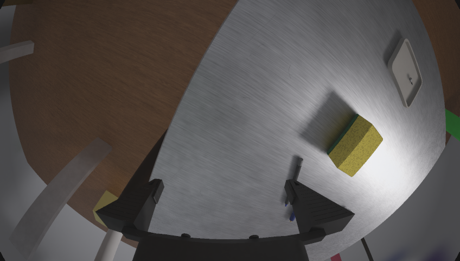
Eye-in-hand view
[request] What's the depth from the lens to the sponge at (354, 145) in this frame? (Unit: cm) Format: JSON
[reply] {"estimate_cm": 18.4}
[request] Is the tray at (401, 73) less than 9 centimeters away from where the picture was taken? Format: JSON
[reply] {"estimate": false}
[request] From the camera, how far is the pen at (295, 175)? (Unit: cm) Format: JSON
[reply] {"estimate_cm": 25.0}
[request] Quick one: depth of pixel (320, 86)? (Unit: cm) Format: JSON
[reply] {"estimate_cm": 18.8}
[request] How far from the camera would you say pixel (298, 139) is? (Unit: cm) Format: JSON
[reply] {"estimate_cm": 22.6}
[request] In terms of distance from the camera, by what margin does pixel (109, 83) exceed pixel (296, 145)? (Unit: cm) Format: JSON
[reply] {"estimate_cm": 79.0}
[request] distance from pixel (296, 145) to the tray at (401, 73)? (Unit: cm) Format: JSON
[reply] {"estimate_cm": 25.1}
